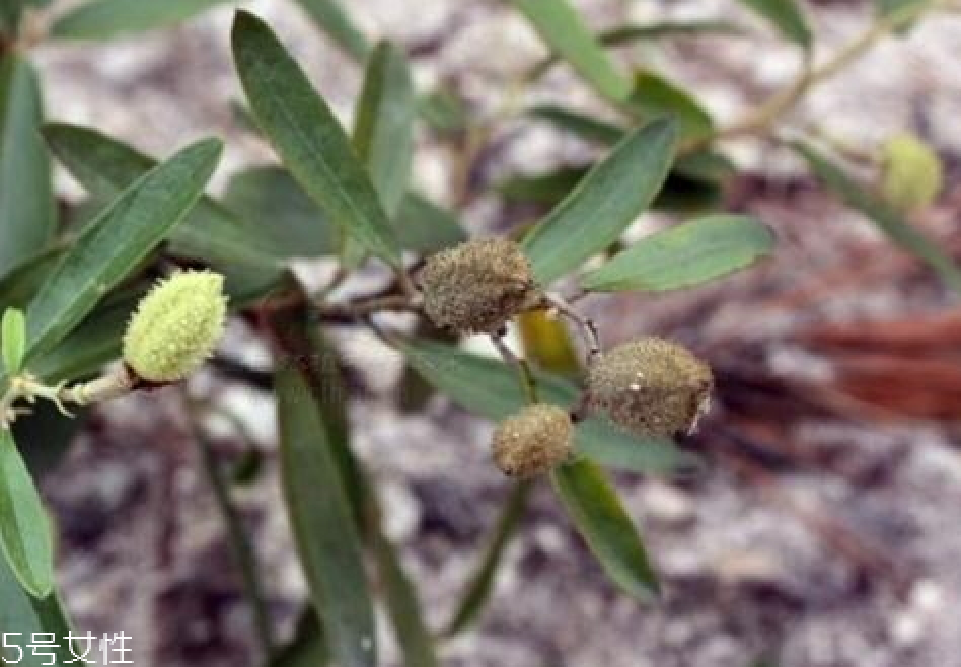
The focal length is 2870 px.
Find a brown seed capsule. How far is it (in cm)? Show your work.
Location: (651, 386)
Edges: (588, 380), (708, 394)
Size in the image = sqrt((708 - 588)**2 + (394 - 380)**2) = 121 px
Real size ~ 1.0 cm
Distance from the camera = focal length * real size / size in the image = 2870 * 1.0 / 121 = 23.7 cm
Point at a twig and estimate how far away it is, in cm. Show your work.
Location: (234, 530)
Edges: (185, 390), (272, 653)
Size in the image = sqrt((272 - 185)**2 + (653 - 390)**2) = 277 px
Real size ~ 3.4 cm
Distance from the camera = focal length * real size / size in the image = 2870 * 3.4 / 277 = 35.2 cm
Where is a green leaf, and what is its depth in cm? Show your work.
Location: (509, 398)
Edges: (402, 349), (688, 469)
Size in the image = sqrt((688 - 402)**2 + (469 - 349)**2) = 310 px
Real size ~ 3.2 cm
Distance from the camera = focal length * real size / size in the image = 2870 * 3.2 / 310 = 29.6 cm
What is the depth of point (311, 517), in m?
0.306
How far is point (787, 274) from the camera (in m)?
0.417
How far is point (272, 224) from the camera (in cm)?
31.8
